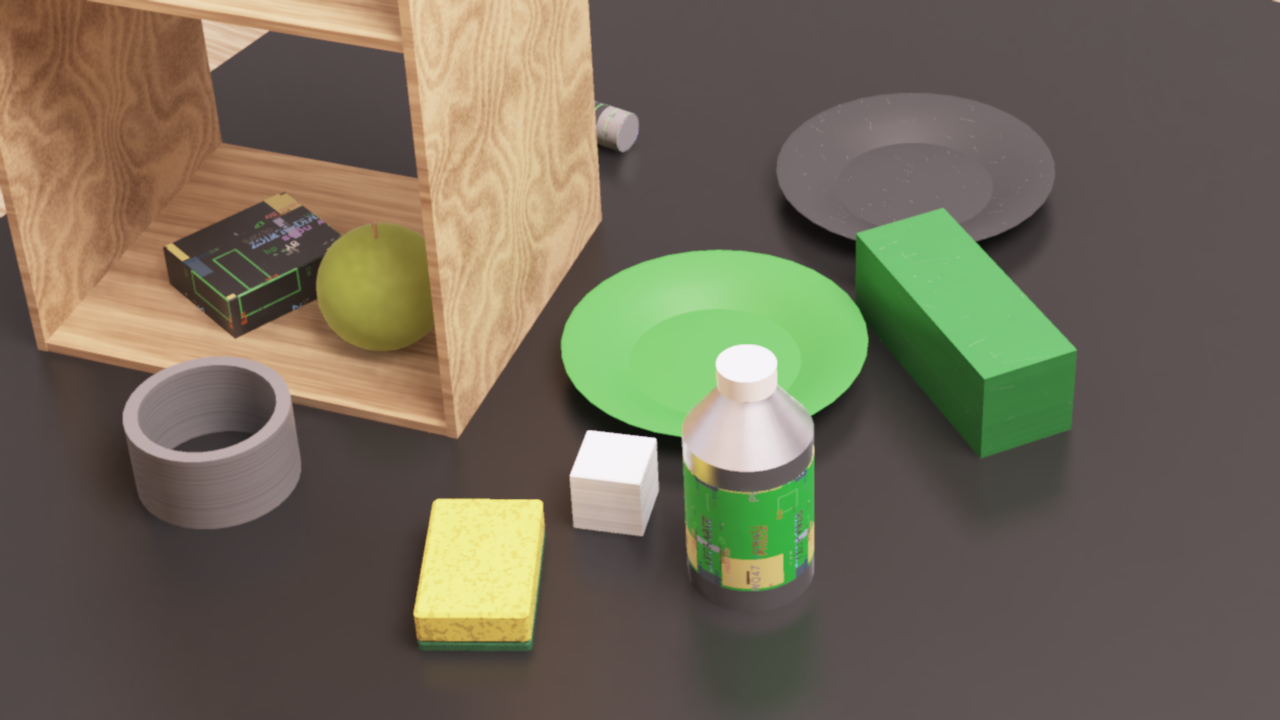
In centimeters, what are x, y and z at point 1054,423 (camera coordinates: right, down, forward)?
(23.0, 3.5, 146.6)

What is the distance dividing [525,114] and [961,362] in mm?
283

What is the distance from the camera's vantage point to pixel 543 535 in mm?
1414

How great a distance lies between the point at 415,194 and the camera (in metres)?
1.67

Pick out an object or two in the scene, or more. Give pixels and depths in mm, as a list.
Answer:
- block (965, 332): 1456 mm

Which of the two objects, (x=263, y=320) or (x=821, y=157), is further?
(x=821, y=157)

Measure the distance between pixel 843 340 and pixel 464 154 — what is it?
25.5 cm

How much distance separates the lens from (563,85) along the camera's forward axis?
5.066ft

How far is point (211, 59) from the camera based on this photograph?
325.1cm

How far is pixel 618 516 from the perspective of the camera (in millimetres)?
1413

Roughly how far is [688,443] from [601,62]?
536 millimetres

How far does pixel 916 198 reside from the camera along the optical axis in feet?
5.41

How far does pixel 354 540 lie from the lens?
1426mm

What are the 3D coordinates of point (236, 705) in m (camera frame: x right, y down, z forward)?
(-0.203, 0.174, 1.331)

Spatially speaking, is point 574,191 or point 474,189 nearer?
point 474,189

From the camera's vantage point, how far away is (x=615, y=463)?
1408 millimetres

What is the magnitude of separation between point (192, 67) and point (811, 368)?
17.92 inches

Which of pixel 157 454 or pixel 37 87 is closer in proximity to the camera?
pixel 157 454
